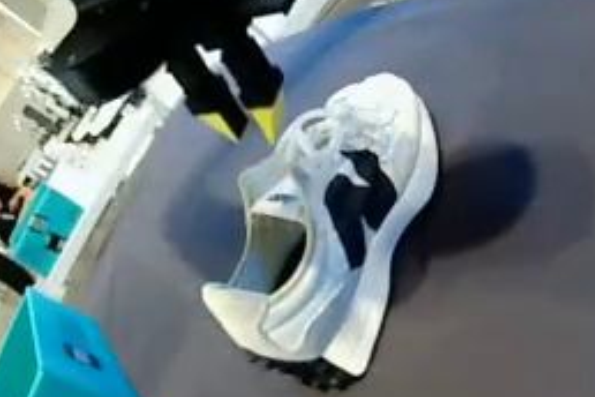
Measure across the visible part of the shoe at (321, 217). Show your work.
True span ≈ 12.9 cm
Endpoints: (241, 188), (396, 246)
Span in pixels = √((396 − 241)² + (246 − 188)²) = 165 px
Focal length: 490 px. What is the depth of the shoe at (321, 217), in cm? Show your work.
Depth = focal length × true span / span in pixels = 490 × 12.9 / 165 = 38.3 cm
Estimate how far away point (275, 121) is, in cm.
30.5
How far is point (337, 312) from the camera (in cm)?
34.2
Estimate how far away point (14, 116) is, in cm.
489.2
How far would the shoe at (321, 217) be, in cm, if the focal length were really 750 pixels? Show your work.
Depth = focal length × true span / span in pixels = 750 × 12.9 / 165 = 58.6 cm
